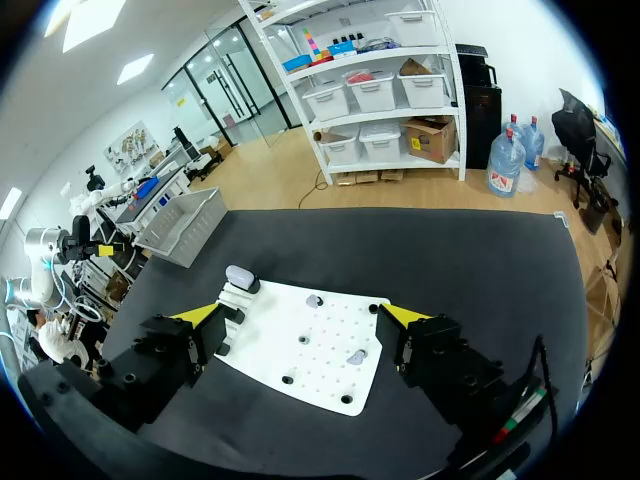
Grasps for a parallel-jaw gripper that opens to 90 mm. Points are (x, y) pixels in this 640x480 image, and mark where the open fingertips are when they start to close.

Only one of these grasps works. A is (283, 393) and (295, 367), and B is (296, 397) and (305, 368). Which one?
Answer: A

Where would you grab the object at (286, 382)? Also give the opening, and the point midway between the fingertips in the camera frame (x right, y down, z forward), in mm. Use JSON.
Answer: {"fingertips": [[284, 390], [293, 369]], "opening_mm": 33, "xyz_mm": [-24, 188, 222]}

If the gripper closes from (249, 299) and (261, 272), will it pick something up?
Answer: Yes

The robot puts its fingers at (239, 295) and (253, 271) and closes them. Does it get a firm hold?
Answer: Yes

